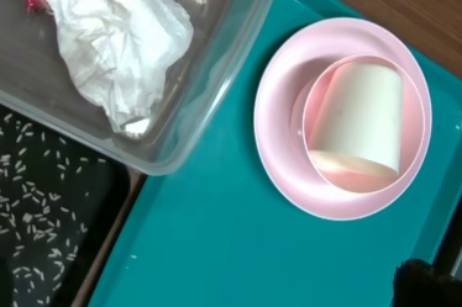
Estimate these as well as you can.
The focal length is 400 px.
- How far laterally do the gripper fingers have to travel to be aligned with the tissue @ (125, 27)? Give it in inches.
- 2.4in left
- Left of the end effector or right of it, where's the teal tray @ (237, 275)?
- Right
- Forward distance along the gripper's pointing direction, fingertips to the tissue @ (125, 27)? Give it in inches.
- 9.2in
- Please report the up or down distance, in the wrist camera image, between the gripper's pointing line and the tissue @ (125, 27). Give it in inches.
- 0.4in up
